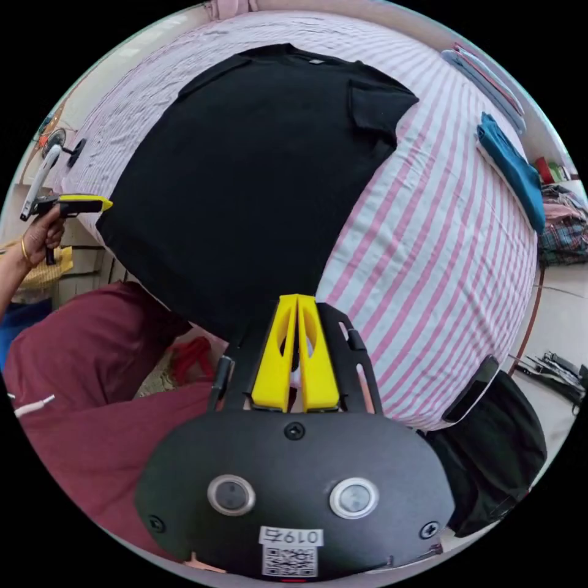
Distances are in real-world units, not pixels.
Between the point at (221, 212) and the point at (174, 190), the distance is 14.3 centimeters.
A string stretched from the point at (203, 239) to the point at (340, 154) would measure 30.7 centimeters.
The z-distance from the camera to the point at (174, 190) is 27.0 centimeters.
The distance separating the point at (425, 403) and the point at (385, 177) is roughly 55.5 centimeters.
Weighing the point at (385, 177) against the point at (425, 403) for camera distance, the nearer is the point at (385, 177).
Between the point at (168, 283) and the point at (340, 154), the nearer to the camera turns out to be the point at (340, 154).
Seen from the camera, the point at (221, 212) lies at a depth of 27.6 centimeters.
